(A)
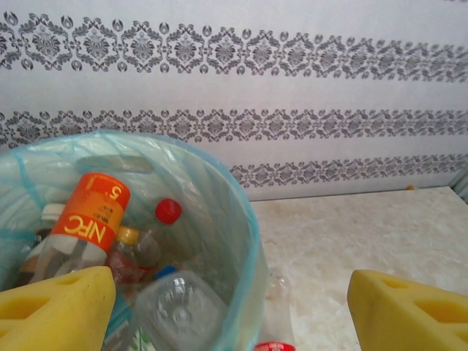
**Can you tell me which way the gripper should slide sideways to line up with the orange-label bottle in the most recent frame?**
left

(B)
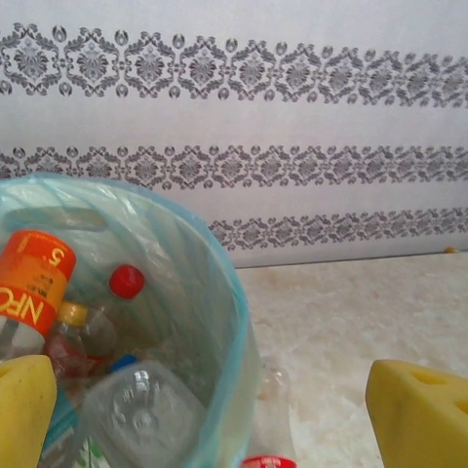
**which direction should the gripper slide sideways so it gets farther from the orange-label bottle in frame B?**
right

